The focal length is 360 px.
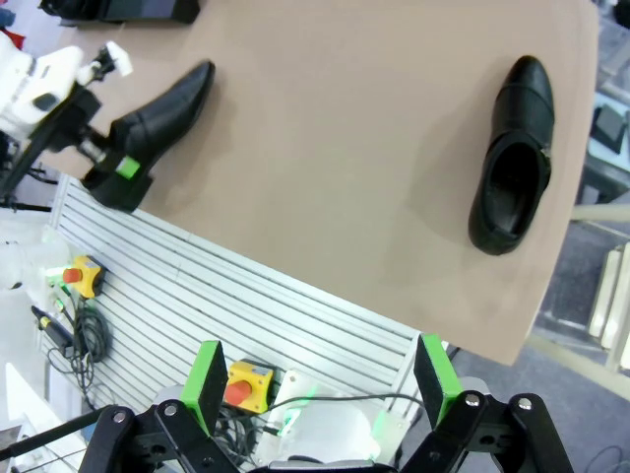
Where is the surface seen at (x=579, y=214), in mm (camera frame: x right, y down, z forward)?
(730, -83, 796)

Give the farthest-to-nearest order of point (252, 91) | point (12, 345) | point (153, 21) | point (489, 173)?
point (12, 345) → point (153, 21) → point (252, 91) → point (489, 173)

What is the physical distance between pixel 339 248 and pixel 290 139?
6.68 inches

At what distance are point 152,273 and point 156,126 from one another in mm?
376

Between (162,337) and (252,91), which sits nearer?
(252,91)

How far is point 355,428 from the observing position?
21.49 inches

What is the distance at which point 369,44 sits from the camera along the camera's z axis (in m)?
0.461

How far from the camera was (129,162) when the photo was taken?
444mm

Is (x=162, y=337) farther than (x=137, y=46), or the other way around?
(x=162, y=337)

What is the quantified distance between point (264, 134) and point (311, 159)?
0.277 feet

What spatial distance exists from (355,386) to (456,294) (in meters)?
0.274

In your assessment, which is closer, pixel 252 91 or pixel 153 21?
pixel 252 91

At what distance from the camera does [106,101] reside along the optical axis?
60.7 cm

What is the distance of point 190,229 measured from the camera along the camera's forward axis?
1.777ft

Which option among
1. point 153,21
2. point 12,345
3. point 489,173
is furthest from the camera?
point 12,345

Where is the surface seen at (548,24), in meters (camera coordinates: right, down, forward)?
(0.353, -0.332, 0.382)

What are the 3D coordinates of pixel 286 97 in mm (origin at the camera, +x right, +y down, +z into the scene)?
(-41, -216, 496)

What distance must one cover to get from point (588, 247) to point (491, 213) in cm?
118.4

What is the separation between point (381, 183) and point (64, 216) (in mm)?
872

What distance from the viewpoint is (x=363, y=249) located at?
46.7 cm

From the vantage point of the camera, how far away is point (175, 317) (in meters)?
0.711

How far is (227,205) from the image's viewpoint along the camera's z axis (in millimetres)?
523

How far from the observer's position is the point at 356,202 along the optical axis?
1.540 ft
